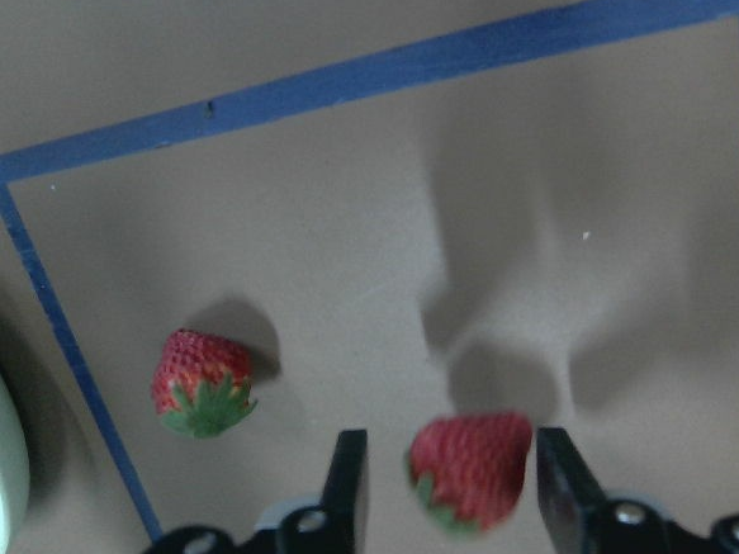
Relative to the jaws, the side-to-side position of the pale mint plate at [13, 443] is 17 centimetres to the left.
Projected onto the approach axis, the distance from the fingertips to the pale mint plate comes to 7 centimetres.
